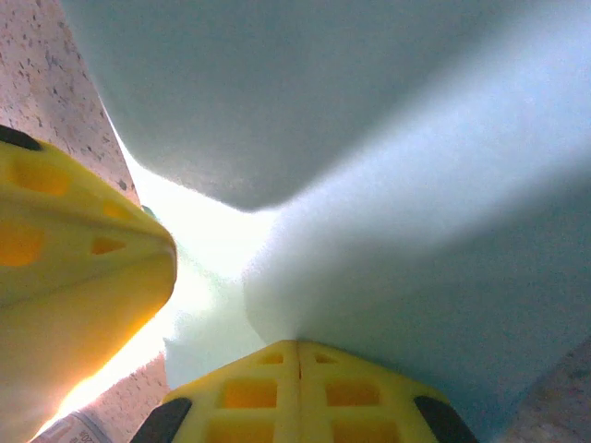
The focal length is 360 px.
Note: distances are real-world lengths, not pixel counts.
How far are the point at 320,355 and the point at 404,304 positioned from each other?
2.4cm

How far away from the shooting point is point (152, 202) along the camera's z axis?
104 millimetres

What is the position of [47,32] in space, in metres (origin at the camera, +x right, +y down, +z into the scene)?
(-0.072, -0.056, 0.103)

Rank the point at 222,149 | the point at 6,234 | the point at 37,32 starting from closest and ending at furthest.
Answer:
the point at 6,234
the point at 222,149
the point at 37,32

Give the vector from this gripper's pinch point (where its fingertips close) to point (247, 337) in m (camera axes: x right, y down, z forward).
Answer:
(-0.015, -0.003, 0.007)

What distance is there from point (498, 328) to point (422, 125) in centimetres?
3.7

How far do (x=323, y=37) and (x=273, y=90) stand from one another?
0.01 meters

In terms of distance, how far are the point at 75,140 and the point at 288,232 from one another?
0.278 ft

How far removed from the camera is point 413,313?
0.07 meters

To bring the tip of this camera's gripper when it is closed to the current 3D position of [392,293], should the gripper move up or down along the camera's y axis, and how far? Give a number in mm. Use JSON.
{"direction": "up", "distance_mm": 21}

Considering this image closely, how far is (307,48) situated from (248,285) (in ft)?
0.19

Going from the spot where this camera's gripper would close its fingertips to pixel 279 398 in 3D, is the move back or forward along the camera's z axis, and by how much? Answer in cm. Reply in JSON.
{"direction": "back", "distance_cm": 2.9}

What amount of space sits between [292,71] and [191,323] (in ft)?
0.27

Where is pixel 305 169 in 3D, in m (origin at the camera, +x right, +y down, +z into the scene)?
(0.002, -0.011, 0.071)

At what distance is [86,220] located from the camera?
0.210 feet

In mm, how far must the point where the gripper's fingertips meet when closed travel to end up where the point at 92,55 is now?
98

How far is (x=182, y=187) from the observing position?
93mm

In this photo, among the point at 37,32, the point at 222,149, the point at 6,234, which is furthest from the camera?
the point at 37,32

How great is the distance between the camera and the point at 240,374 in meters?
0.07

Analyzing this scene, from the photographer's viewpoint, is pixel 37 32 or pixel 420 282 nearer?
pixel 420 282

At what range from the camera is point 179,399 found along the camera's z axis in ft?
0.21

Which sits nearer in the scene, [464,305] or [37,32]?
[464,305]

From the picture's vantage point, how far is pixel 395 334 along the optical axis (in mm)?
73

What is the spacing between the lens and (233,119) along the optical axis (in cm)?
7.7

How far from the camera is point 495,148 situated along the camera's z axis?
5.3 centimetres

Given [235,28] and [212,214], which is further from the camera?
[212,214]

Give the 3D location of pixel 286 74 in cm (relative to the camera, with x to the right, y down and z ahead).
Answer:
(-0.2, -2.8, 6.7)
